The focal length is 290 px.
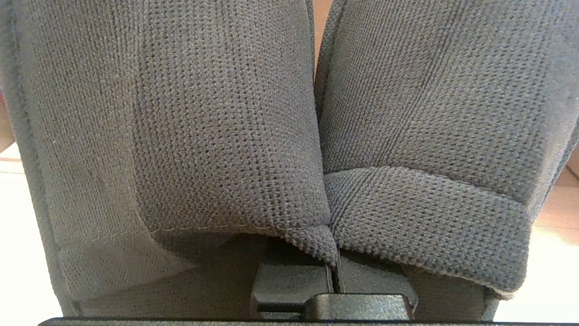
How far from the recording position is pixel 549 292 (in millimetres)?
782

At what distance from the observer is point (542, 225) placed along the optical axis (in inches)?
36.99

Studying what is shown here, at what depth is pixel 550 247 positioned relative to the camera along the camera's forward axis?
88.4cm

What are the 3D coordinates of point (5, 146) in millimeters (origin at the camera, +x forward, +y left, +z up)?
(840, 832, 49)

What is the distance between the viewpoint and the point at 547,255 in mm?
865

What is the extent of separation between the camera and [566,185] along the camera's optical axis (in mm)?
1084

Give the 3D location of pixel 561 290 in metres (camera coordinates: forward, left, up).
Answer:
(0.789, -0.745, -0.350)

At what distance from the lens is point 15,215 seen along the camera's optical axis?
79.6 cm

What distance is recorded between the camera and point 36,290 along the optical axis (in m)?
0.670

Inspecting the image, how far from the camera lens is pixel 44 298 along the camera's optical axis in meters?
0.660

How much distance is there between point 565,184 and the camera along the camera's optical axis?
1088 millimetres

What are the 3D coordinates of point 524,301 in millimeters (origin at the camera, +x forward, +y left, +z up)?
(755, -617, -365)
